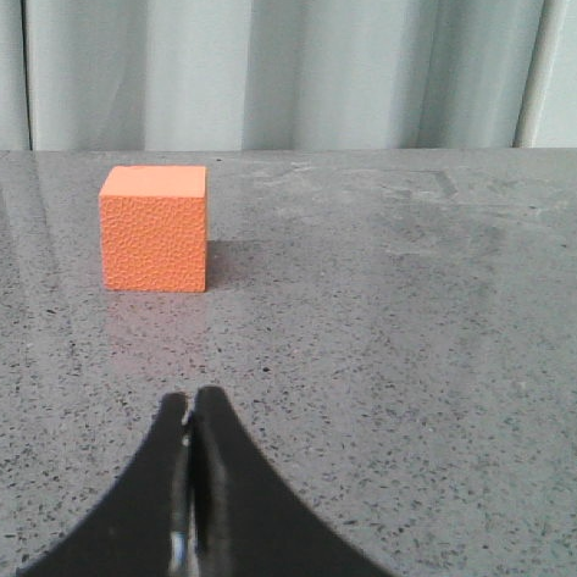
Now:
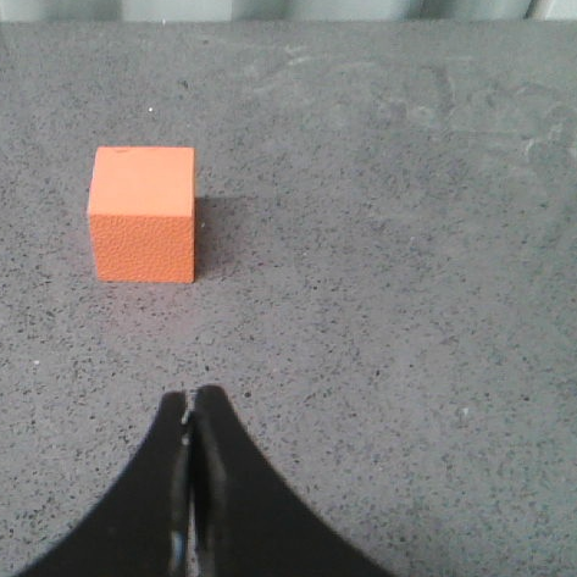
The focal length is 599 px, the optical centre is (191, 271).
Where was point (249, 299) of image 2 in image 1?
[265, 303]
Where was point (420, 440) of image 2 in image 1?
[475, 407]
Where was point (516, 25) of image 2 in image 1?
[505, 150]
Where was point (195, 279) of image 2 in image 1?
[207, 289]
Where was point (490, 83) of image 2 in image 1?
[490, 179]
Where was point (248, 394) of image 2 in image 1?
[266, 369]
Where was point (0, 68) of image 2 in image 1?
[29, 172]
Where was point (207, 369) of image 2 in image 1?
[220, 350]
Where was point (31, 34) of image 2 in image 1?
[61, 156]
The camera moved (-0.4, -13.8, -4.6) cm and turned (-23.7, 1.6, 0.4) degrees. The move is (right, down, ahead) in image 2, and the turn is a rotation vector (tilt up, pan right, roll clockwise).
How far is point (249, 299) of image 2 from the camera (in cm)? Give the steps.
Same point in image 1: (265, 303)
Lens distortion: small
Corrected for the turn = (265, 303) rotated by (23.7, -1.6, -0.4) degrees = (252, 45)
Disparity in y = 45 - 299 = -254 px
Pixels from centre = 45 - 271 = -226 px
Depth = (focal length × move down - pixels from centre × move ahead) / disparity = (599 × (-13.8) - (-226) × (-4.6)) / (-254) = (-8266.2 - 1039.6) / (-254) = -9305.8 / (-254) = 36.6 cm
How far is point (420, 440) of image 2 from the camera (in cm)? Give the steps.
Same point in image 1: (475, 407)
Lens distortion: small
Corrected for the turn = (475, 407) rotated by (23.7, -1.6, -0.4) degrees = (453, 154)
Disparity in y = 154 - 440 = -286 px
Pixels from centre = 154 - 271 = -117 px
Depth = (focal length × move down - pixels from centre × move ahead) / disparity = (599 × (-13.8) - (-117) × (-4.6)) / (-286) = (-8266.2 - 538.2) / (-286) = -8804.4 / (-286) = 30.8 cm
